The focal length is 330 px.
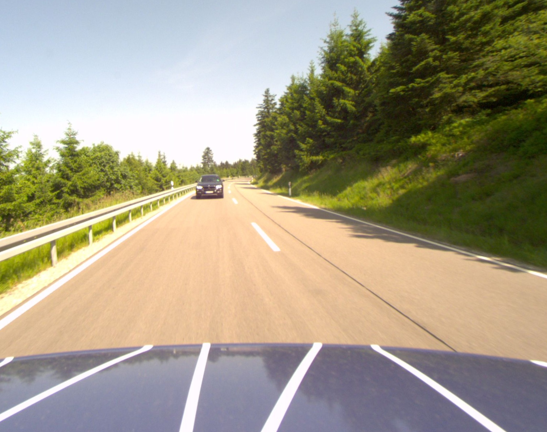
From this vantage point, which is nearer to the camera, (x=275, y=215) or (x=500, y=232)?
(x=500, y=232)

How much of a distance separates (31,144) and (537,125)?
2636 centimetres

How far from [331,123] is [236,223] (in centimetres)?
2311

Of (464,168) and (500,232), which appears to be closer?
(500,232)

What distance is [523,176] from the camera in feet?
35.8

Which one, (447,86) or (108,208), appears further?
(447,86)

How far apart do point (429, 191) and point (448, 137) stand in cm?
434

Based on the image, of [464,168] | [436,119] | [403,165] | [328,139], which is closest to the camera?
[464,168]

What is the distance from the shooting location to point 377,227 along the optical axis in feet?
37.2

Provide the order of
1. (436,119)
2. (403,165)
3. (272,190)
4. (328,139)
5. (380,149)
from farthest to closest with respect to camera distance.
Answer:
(272,190), (328,139), (380,149), (436,119), (403,165)

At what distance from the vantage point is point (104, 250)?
7.46m

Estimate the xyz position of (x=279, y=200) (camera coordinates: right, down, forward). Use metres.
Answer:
(0.16, -1.00, 21.27)

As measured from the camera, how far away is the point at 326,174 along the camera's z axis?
89.4 feet

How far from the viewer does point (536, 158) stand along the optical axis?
36.1 ft

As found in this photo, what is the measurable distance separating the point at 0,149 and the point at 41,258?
1381 centimetres

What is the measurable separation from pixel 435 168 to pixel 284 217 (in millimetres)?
6871

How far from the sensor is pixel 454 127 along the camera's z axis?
1651cm

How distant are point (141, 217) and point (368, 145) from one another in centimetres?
1898

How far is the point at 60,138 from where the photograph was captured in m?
19.3

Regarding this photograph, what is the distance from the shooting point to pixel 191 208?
16771 millimetres

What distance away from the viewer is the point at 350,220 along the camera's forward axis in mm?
12856

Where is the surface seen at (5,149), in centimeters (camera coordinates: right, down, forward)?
(-1358, -325, 1410)

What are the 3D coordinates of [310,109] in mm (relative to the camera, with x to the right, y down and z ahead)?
(3272, -10323, 32179)
